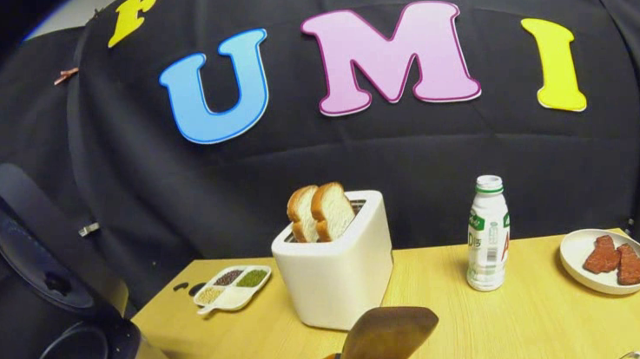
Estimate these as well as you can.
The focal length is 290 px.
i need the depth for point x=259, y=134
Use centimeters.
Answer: 65.4 centimeters.
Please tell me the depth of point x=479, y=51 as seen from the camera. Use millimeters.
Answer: 500 millimeters.
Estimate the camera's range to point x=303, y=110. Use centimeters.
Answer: 62.0 centimeters.
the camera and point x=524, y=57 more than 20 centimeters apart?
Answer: Yes.
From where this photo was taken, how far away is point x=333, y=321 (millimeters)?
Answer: 349 millimeters.
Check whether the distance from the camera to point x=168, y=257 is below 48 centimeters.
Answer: No.
